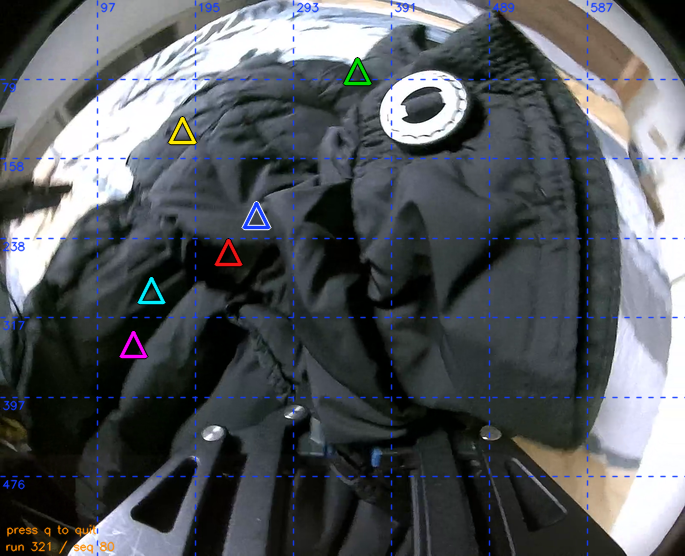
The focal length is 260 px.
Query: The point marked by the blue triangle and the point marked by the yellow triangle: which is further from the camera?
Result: The point marked by the yellow triangle.
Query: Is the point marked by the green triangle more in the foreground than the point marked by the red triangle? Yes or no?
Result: No.
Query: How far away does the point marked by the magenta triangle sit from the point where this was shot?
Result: 5.0 in.
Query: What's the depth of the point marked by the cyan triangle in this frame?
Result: 5.5 in.
